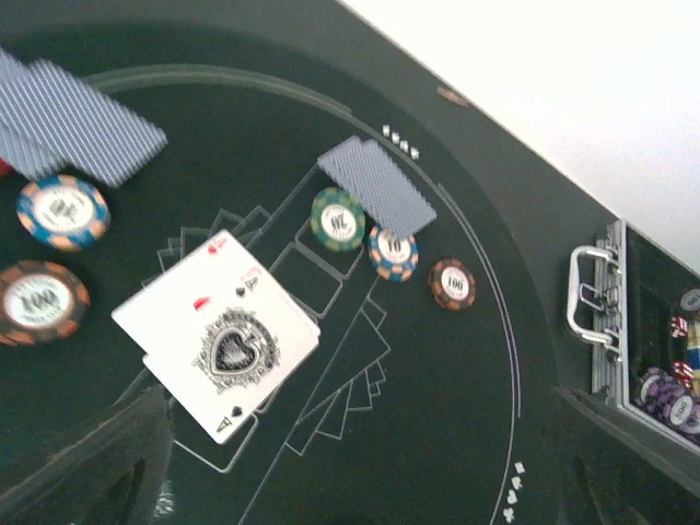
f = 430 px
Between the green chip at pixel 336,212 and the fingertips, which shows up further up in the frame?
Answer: the green chip at pixel 336,212
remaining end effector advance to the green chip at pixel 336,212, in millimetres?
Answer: about 208 mm
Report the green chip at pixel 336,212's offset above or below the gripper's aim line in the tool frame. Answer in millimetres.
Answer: down 25 mm
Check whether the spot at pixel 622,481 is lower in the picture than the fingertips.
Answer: yes
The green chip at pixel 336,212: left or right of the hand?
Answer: left
